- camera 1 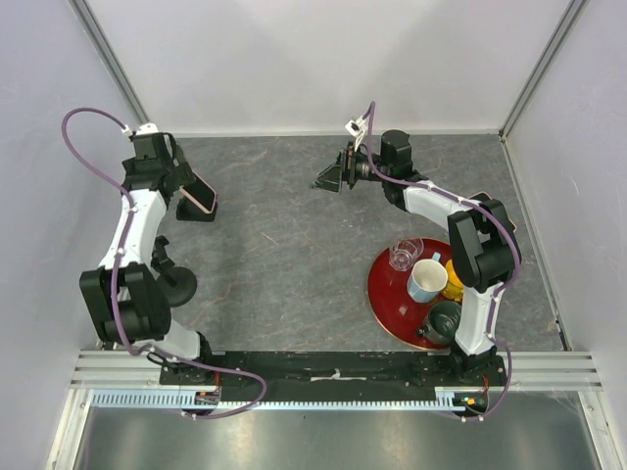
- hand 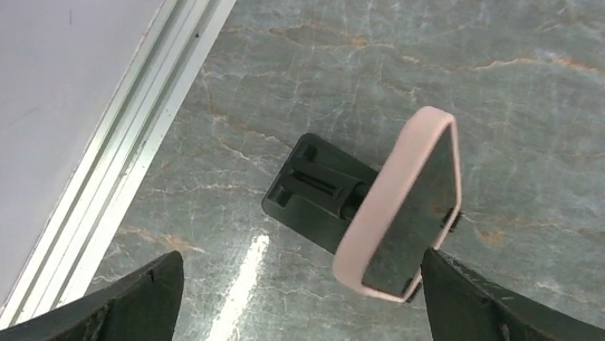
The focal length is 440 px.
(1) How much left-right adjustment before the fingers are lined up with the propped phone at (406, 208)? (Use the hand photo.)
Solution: 3.9 centimetres right
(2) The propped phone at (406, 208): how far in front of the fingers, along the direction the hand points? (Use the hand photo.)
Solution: 2.6 centimetres
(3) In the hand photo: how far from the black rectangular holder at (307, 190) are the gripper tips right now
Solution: 14.7 centimetres
